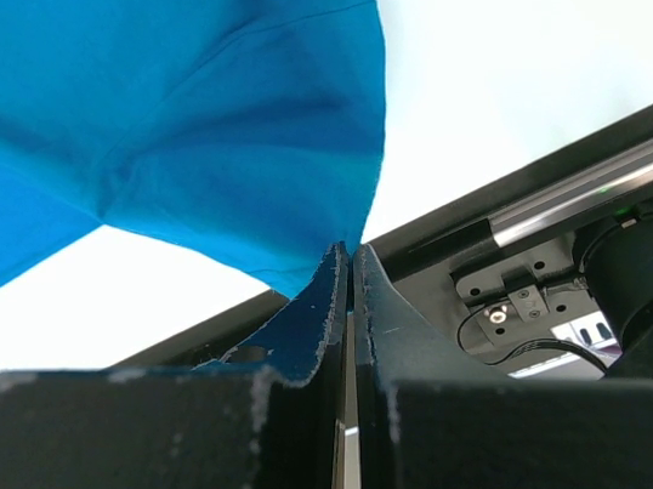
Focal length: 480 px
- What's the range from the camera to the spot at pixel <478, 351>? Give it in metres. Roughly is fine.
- About 0.30m.
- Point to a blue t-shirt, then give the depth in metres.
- <177, 118>, 0.24m
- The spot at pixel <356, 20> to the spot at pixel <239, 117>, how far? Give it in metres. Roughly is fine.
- It comes to 0.07m.
